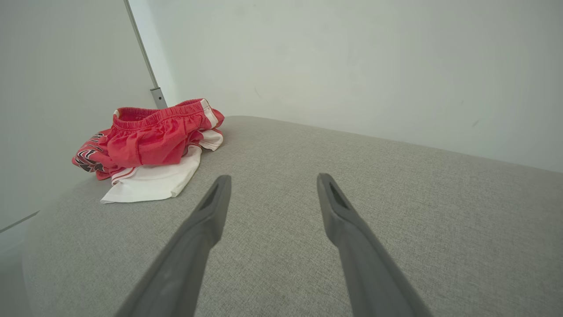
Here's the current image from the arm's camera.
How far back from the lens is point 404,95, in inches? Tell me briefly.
In this image, the depth of point 404,95 is roughly 19.2 in.
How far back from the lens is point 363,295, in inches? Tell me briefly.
In this image, the depth of point 363,295 is roughly 2.4 in.
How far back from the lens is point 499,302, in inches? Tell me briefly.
In this image, the depth of point 499,302 is roughly 5.4 in.
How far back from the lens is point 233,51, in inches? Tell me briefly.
In this image, the depth of point 233,51 is roughly 28.9 in.
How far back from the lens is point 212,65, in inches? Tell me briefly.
In this image, the depth of point 212,65 is roughly 32.5 in.
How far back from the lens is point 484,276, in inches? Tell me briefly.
In this image, the depth of point 484,276 is roughly 6.1 in.
